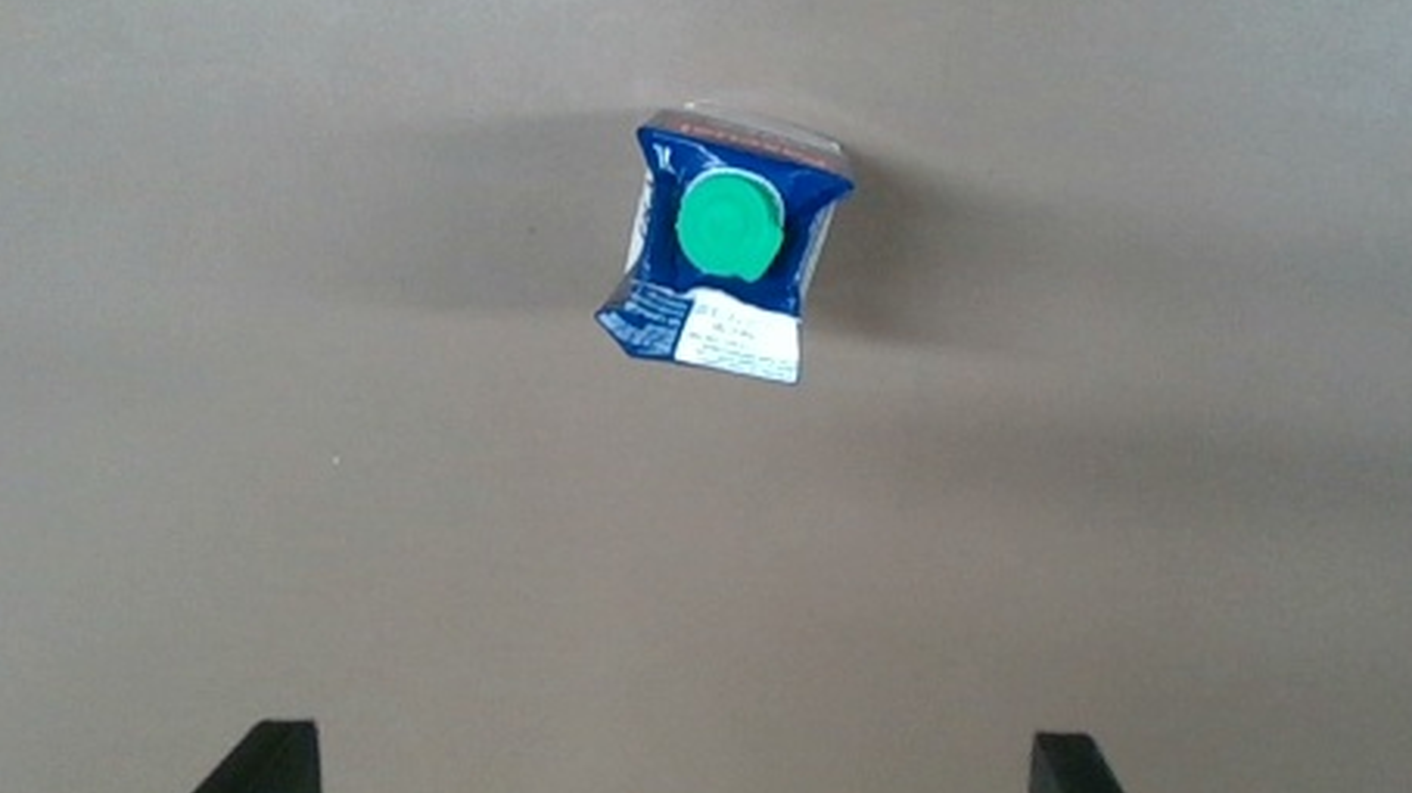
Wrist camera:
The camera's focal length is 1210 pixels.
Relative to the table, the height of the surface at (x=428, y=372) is 0.0 cm.
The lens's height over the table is 57.1 cm.
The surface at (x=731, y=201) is 20.3 cm above the table.
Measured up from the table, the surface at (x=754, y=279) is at 20.6 cm.
